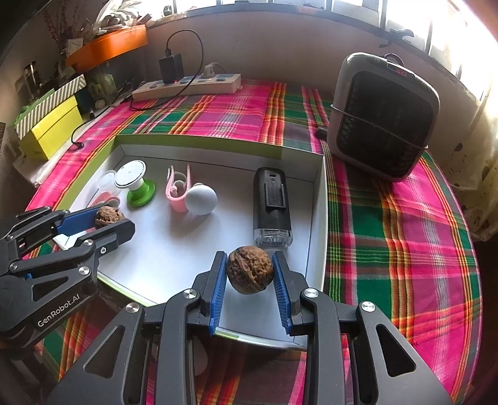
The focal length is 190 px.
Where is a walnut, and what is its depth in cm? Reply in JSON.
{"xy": [249, 269], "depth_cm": 10.5}
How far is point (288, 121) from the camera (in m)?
0.254
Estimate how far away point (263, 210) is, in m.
0.136
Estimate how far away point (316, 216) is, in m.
0.141
